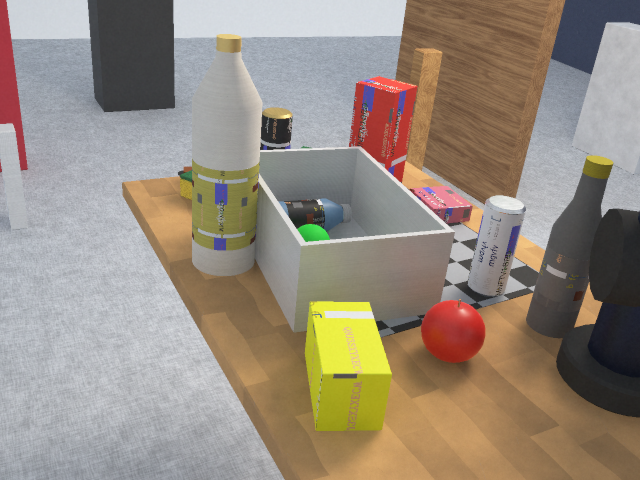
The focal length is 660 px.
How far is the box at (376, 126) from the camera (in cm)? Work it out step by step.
True size ≈ 9.8 cm
Endpoints: (352, 123), (409, 132)
Apparent size = sqrt((409 - 352)^2 + (132 - 123)^2) = 58 px
Distance = focal length * true size / apparent size = 660 * 9.8 / 58 = 111.5 cm
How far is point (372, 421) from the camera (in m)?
0.66
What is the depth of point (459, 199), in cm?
112.5
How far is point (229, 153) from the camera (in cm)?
81.4
